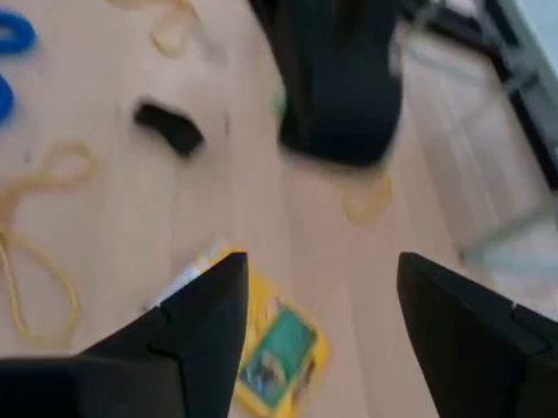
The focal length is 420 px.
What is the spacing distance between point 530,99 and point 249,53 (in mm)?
490

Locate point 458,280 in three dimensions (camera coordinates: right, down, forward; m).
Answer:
(0.038, 0.015, 0.087)

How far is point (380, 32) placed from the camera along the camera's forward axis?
100 millimetres

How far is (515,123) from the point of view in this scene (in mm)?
620

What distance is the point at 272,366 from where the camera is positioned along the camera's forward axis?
27.0cm

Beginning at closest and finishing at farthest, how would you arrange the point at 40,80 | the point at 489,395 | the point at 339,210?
the point at 489,395 → the point at 40,80 → the point at 339,210

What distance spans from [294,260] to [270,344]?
2.87 inches

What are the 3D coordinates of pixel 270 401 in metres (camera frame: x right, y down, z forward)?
(-0.005, 0.119, 0.259)

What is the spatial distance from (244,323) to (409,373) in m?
0.274

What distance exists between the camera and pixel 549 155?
59.2 centimetres

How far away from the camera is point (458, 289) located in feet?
0.270

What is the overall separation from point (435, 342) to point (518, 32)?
1.353ft

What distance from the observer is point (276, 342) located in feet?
0.913

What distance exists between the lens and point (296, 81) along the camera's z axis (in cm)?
10.2

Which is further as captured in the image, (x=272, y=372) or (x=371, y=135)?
(x=272, y=372)

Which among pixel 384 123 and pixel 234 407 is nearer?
pixel 384 123

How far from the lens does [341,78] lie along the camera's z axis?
0.096 metres

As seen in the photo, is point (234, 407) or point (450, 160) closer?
point (234, 407)

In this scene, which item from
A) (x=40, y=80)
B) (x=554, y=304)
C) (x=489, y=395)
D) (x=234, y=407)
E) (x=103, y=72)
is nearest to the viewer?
(x=489, y=395)

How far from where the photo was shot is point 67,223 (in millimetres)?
265

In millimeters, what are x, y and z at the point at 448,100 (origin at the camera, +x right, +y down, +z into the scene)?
(231, -148, 561)

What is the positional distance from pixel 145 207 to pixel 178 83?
0.412 ft

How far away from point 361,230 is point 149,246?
0.186 metres
